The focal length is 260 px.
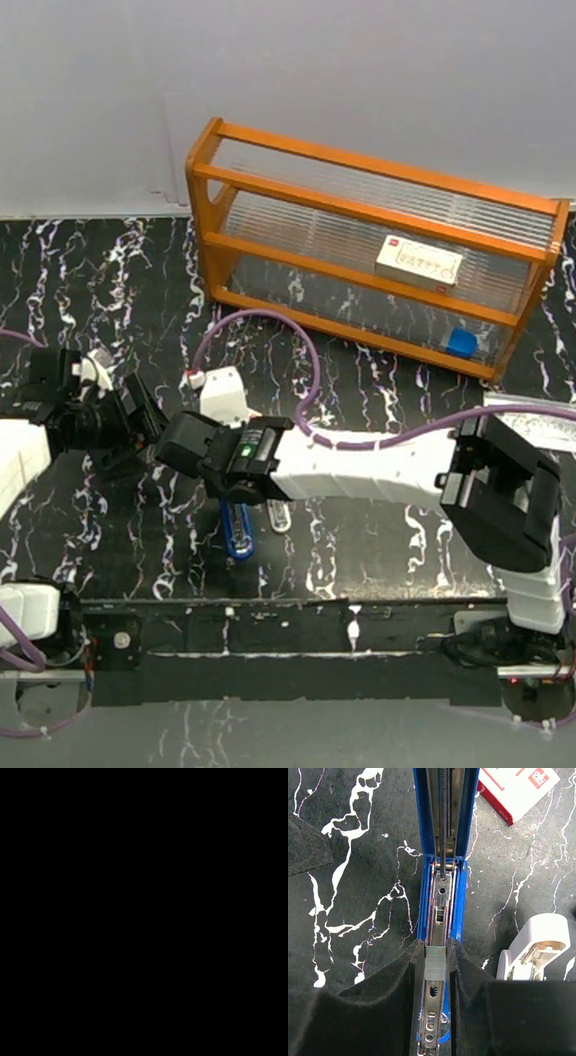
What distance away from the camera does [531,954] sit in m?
0.16

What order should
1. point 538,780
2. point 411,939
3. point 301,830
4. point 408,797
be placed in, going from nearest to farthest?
point 301,830, point 538,780, point 408,797, point 411,939

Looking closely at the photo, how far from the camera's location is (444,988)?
17.2cm

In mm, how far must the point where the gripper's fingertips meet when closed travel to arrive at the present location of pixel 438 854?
51

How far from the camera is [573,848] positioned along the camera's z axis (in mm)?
180

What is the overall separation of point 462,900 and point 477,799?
71 millimetres

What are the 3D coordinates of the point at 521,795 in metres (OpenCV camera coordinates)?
(0.057, -0.074, 0.163)

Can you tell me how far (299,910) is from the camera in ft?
0.69

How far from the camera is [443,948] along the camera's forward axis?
15.6cm

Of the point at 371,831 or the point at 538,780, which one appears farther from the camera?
the point at 371,831

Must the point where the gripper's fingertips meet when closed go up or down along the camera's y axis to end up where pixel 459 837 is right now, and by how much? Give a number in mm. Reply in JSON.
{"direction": "up", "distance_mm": 56}

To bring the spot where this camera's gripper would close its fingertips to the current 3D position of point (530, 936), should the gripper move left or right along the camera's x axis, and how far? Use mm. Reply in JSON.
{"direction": "right", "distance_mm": 52}

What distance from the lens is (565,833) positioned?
17.9 centimetres

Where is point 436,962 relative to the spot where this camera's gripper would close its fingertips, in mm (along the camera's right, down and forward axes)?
(1, 11, 8)

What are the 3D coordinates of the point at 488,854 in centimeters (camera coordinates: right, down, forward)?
(4.1, -4.2, 18.7)

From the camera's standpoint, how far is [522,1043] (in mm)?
29

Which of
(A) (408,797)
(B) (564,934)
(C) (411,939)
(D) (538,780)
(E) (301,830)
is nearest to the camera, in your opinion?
(E) (301,830)

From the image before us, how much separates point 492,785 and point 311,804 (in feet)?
0.42

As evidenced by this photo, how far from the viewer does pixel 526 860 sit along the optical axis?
7.29 inches

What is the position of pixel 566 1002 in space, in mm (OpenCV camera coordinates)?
(17, 11, 32)

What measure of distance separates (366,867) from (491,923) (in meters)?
0.10

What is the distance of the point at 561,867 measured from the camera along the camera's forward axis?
0.603 ft

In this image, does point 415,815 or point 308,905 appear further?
point 308,905

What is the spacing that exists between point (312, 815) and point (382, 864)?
0.06 metres

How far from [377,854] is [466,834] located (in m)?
0.09

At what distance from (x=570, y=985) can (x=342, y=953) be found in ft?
0.67

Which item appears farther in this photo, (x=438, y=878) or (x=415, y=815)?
(x=415, y=815)
